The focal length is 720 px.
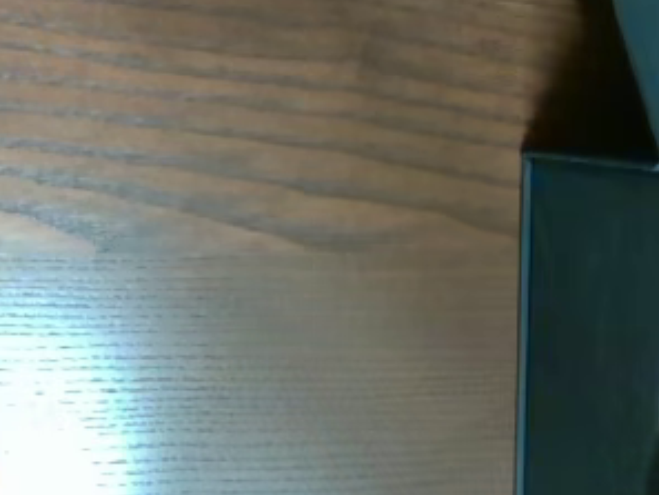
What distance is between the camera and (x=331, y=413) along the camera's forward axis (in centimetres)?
28.4

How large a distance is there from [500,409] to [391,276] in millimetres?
75

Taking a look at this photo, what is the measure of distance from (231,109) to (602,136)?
0.486ft

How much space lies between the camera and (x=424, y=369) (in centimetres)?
29.0

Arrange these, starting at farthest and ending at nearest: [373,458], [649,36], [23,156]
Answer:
[373,458] → [23,156] → [649,36]

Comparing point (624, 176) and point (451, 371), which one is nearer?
point (624, 176)

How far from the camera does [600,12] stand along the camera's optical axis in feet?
0.909

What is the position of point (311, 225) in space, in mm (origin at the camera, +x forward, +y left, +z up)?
(267, 7, 9)

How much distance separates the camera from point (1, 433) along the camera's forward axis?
25.5 cm

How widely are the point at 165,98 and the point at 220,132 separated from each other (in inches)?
0.88

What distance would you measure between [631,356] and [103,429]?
18.2cm

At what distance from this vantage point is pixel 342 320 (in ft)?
0.910

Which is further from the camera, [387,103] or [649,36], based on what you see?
[387,103]

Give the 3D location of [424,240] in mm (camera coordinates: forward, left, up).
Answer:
(279, -36, 3)

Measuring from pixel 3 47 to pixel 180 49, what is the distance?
2.27 inches

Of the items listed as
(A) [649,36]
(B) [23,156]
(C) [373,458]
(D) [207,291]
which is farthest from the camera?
(C) [373,458]

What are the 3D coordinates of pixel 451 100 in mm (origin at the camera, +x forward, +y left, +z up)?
(270, -46, 55)

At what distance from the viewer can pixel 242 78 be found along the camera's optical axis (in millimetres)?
250

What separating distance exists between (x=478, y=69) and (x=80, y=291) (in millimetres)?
166

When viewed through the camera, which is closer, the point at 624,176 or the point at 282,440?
the point at 624,176

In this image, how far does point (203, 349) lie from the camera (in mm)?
267

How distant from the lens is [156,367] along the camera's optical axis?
26.4 cm

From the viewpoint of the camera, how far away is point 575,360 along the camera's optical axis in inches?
10.17
